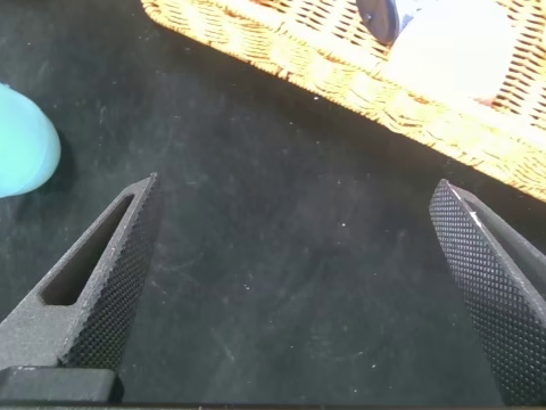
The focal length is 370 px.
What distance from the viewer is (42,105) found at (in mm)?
276

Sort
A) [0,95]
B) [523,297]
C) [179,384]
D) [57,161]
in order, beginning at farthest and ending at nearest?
[57,161]
[179,384]
[0,95]
[523,297]

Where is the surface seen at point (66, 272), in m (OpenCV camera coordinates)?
(-0.047, 0.016, 0.084)

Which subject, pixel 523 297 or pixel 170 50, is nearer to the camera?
pixel 523 297

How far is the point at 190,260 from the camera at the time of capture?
25.2cm

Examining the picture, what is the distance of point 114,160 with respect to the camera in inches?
10.48

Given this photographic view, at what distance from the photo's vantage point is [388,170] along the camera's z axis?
0.250 m

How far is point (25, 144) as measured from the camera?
0.750ft

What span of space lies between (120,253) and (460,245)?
0.093 metres

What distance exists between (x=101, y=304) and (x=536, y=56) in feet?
0.973

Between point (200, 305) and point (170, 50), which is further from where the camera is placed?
point (170, 50)

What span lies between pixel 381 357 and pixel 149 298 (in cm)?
15.8

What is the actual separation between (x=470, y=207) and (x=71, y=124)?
0.273 metres

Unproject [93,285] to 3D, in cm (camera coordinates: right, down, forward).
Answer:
(-4.0, 1.8, 8.1)

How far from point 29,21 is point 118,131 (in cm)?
12.1

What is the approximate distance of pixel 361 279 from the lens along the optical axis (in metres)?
0.242

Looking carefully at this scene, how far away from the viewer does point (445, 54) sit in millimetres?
206

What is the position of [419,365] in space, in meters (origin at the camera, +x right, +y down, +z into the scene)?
(0.092, 0.101, 0.232)

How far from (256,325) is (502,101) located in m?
0.218

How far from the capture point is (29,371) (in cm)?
6.3

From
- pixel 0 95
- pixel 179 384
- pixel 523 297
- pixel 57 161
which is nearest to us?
pixel 523 297

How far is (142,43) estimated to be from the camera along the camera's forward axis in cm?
27.6
